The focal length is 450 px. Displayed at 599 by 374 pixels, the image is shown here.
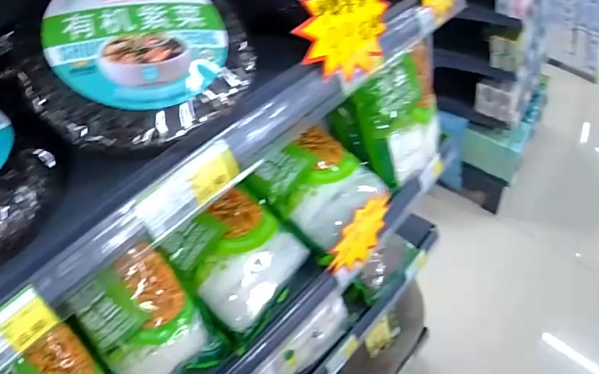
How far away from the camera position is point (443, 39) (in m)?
1.562

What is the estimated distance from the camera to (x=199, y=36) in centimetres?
35.2

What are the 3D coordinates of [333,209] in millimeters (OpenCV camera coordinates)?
(50, 31, 655)

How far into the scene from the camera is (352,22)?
44.7 cm

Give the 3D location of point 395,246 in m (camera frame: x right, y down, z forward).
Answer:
(0.195, 0.112, 0.885)

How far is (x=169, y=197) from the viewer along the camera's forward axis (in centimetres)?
32.7

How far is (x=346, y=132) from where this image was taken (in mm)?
750

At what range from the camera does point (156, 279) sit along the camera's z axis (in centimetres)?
48.1

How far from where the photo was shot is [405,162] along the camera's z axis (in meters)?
0.717

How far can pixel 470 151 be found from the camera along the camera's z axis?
1.752m

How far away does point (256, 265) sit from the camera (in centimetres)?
56.8
